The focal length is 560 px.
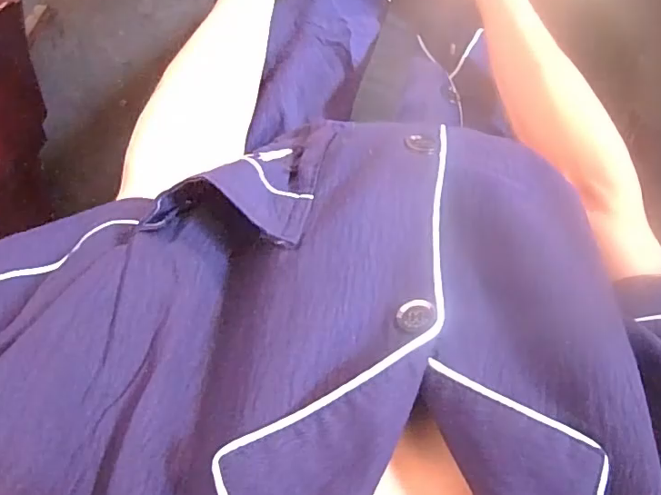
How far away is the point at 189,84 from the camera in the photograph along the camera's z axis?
1.258 ft

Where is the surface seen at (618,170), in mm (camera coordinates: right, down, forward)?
(195, -47, 341)

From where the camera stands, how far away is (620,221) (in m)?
0.323

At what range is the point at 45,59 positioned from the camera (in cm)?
131.5

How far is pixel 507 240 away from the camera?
0.819 feet

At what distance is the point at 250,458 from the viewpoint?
0.185 m

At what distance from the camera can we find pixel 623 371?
0.663 feet

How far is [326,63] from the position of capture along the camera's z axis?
435 millimetres

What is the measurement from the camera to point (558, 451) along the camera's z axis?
0.596ft

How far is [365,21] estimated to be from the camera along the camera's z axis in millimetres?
465

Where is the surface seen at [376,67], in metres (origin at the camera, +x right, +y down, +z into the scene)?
(0.036, -0.139, 0.415)
